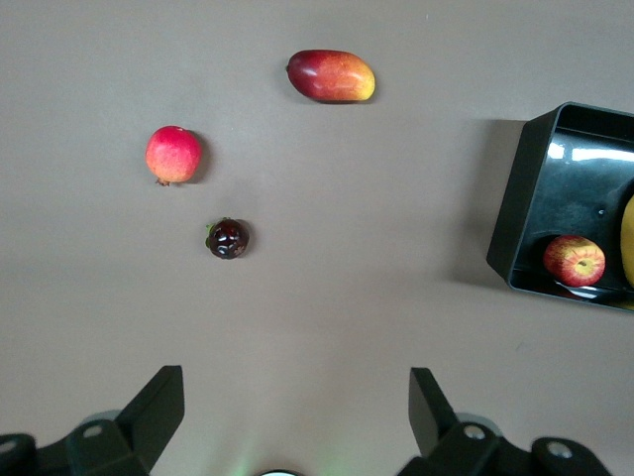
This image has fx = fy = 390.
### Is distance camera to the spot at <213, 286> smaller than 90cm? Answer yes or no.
Yes

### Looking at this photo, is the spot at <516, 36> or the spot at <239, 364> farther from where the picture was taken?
spot at <239, 364>

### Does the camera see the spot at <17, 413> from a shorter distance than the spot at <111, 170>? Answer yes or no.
No

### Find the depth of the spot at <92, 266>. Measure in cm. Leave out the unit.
63.0

